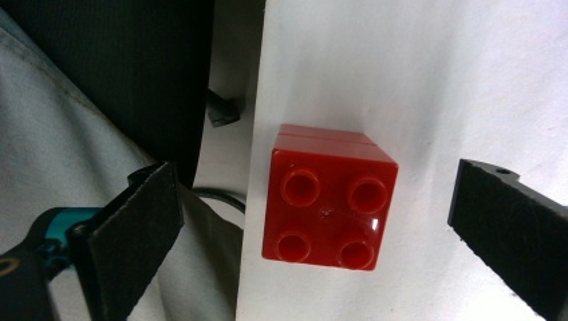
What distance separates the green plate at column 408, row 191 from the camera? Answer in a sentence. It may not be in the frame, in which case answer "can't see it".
can't see it
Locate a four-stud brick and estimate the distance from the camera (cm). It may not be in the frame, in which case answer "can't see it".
column 331, row 197, 7.1 centimetres
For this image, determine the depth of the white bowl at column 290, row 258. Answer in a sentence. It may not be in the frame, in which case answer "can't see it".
can't see it
